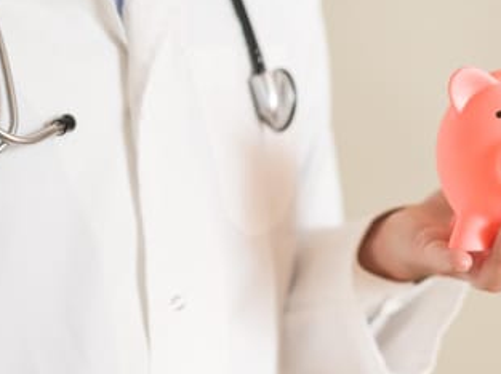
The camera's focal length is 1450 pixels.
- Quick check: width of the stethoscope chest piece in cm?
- It measures about 4 cm.
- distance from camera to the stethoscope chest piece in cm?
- Looks like 122 cm.
